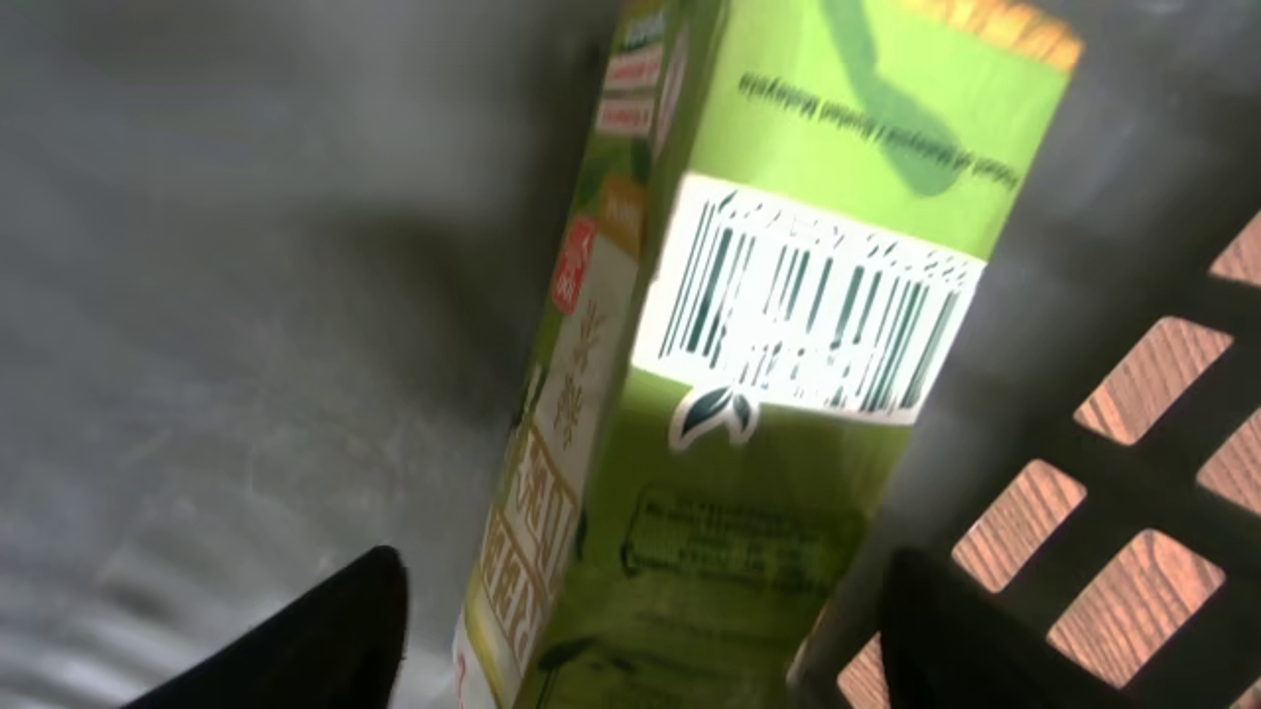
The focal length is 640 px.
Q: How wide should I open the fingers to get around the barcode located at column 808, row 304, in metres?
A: 0.019 metres
